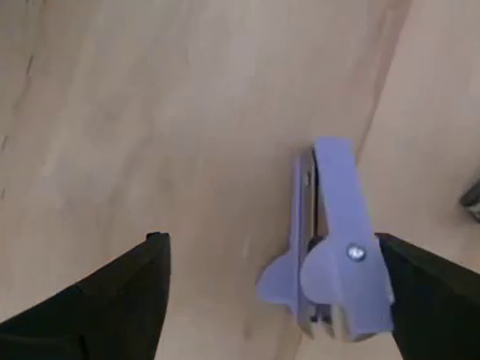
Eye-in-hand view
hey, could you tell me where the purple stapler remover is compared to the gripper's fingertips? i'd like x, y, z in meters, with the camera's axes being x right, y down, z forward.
(0.011, 0.003, -0.015)
